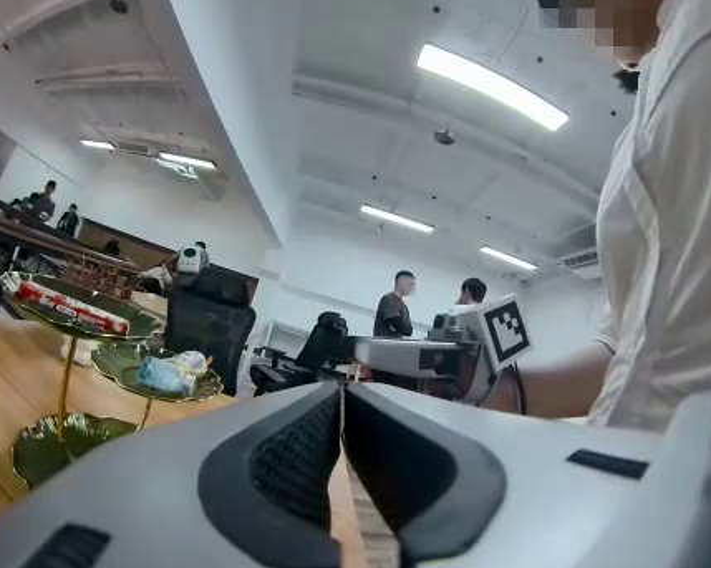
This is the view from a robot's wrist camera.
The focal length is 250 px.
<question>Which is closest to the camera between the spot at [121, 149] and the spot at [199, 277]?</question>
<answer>the spot at [199, 277]</answer>
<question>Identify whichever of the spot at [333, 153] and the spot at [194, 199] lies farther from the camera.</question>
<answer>the spot at [194, 199]</answer>
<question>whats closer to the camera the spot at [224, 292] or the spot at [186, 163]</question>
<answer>the spot at [224, 292]</answer>
